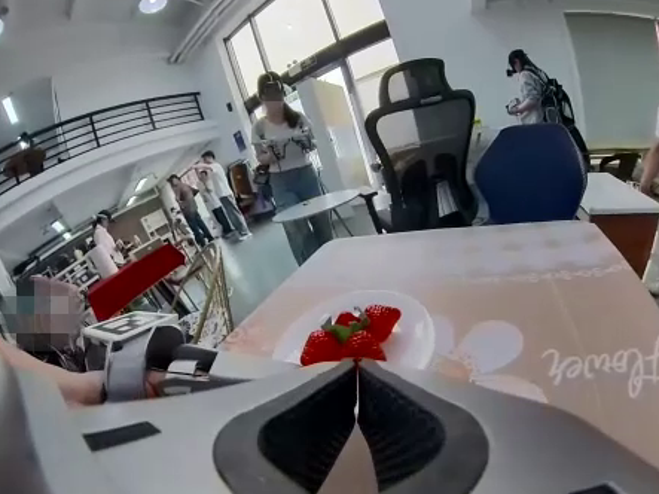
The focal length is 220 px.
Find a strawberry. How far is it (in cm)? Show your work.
Pixel: (320, 347)
Edge pixels: (303, 348), (340, 343)
Size in the image = sqrt((340 - 303)^2 + (348 - 343)^2) = 37 px
True size ≈ 2.8 cm
Depth = focal length * true size / size in the image = 220 * 2.8 / 37 = 16.6 cm
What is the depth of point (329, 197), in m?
1.214
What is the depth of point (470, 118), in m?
0.856
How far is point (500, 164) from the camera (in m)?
0.785
